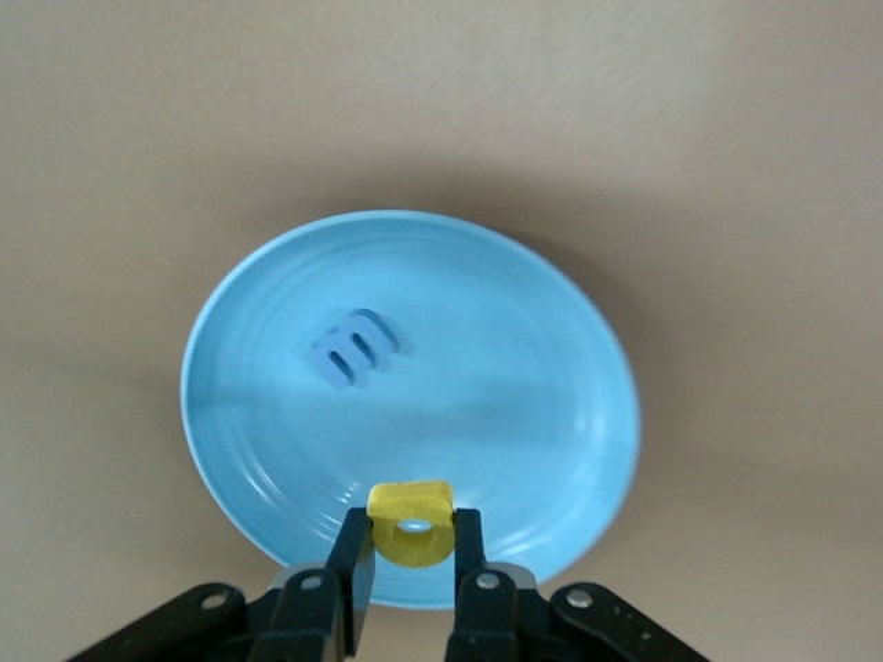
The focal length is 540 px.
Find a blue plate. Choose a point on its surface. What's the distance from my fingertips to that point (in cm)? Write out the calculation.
Where the fingertips would meet: at (412, 539), depth ~ 16.4 cm
Blue plate: at (504, 399), depth ~ 24.2 cm
Ahead = object depth - fingertip depth = 24.2 - 16.4 = 7.8 cm
Right of the fingertips ~ 3.7 cm
Down from the fingertips ~ -3.4 cm
Distance = sqrt(ahead**2 + right**2 + down**2) = sqrt(7.8**2 + 3.7**2 + (-3.4)**2) = 9.3 cm
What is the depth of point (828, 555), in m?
0.27
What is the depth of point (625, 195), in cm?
21.0
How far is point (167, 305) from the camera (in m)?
0.24
